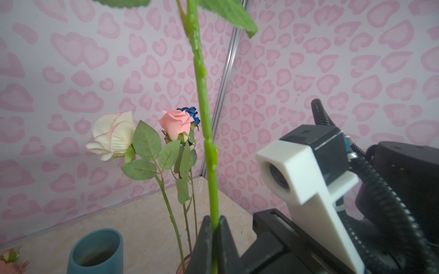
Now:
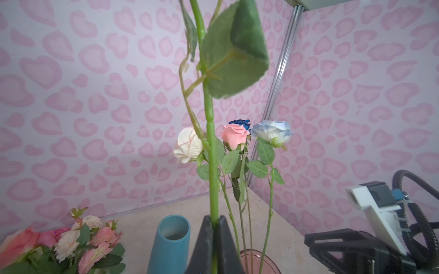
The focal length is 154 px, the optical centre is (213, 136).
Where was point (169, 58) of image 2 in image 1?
[90, 24]
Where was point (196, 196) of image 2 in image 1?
[144, 196]
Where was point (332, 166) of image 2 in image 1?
hidden
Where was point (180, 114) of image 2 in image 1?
[114, 100]
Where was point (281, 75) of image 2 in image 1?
[231, 63]
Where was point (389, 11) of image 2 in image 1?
[318, 8]
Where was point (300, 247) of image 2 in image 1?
[251, 229]
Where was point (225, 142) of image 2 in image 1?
[165, 131]
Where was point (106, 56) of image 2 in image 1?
out of view
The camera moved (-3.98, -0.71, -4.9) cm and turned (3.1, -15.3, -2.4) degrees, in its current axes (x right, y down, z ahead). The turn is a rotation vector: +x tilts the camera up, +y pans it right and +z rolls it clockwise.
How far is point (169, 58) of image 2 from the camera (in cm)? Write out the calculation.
In image 1: (90, 24)
Lens distortion: small, but non-square pixels can throw off triangulation
Estimated depth ~ 54.9 cm
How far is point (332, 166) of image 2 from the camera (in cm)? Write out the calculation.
In image 1: hidden, so can't triangulate
Estimated depth ~ 66.2 cm
